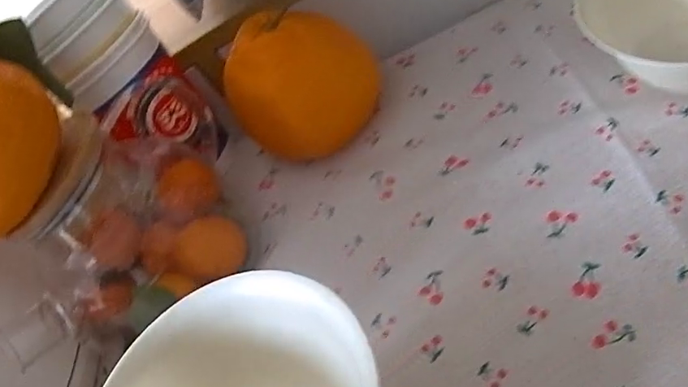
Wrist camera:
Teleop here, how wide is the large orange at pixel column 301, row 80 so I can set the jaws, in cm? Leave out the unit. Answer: 9.5
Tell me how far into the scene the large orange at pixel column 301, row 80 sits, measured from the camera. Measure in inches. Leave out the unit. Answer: 13.1
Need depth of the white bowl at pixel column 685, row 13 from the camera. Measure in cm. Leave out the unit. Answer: 29.0
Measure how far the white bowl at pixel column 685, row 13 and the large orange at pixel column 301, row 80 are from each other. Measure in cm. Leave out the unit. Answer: 23.1
